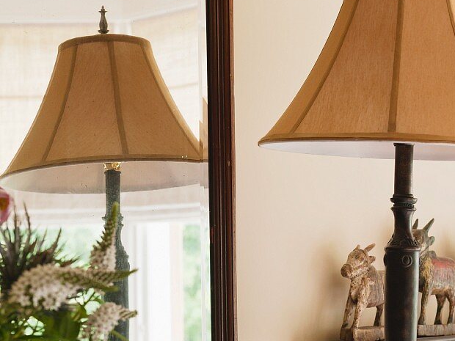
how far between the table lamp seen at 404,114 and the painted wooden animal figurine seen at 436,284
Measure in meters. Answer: The real-world distance between the table lamp seen at 404,114 and the painted wooden animal figurine seen at 436,284 is approximately 0.58 metres.
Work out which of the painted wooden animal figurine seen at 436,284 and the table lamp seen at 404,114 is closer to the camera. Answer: From the camera's viewpoint, the closer of the painted wooden animal figurine seen at 436,284 and the table lamp seen at 404,114 is the table lamp.
